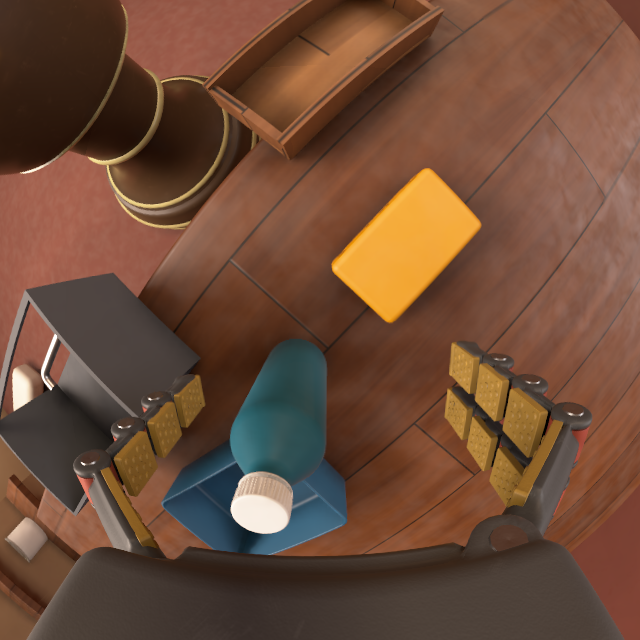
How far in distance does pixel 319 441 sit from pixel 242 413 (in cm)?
4.8

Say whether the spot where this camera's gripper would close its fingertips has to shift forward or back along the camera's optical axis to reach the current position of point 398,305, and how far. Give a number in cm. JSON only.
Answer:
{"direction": "forward", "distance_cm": 9.2}

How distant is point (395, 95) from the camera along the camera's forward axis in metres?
0.261

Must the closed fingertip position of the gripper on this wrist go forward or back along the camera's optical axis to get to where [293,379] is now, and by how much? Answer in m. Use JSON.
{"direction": "forward", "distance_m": 0.052}

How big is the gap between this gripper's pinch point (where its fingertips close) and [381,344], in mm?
163

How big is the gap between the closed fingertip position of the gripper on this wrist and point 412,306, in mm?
174

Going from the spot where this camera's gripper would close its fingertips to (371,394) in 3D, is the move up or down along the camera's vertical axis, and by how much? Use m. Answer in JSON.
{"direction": "down", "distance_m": 0.042}

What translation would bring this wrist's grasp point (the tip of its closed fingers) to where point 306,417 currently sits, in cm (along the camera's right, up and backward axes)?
(-1.0, -2.1, -1.5)

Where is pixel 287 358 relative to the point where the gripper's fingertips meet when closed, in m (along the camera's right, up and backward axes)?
(-0.028, 0.004, -0.091)

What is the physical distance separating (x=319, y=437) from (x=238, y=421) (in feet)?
0.158

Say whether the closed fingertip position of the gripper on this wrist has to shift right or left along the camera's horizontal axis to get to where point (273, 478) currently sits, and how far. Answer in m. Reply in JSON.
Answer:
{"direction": "left", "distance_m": 0.025}

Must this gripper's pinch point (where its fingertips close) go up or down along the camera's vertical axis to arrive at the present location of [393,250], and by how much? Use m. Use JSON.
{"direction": "up", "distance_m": 0.090}

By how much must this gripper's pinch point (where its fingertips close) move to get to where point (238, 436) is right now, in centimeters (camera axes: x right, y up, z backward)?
(-4.9, -3.1, -0.8)

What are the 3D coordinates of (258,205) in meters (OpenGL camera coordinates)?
(-0.058, 0.108, -0.290)

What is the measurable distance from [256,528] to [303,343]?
0.616 feet

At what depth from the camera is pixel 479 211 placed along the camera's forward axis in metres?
0.285

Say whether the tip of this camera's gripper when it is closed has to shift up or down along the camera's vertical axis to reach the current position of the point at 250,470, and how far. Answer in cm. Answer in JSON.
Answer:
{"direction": "down", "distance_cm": 4.3}

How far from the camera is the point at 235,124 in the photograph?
78.9 cm

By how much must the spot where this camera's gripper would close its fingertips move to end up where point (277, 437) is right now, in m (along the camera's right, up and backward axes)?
(-0.025, -0.028, 0.001)

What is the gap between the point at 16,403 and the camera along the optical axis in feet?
3.657
